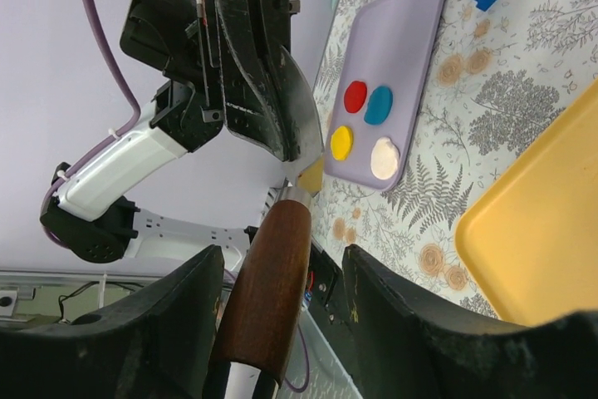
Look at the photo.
range to the yellow rectangular plastic tray at (544,241) - 32.1 cm
sideways move to the yellow rectangular plastic tray at (544,241) - 23.5 cm to the right
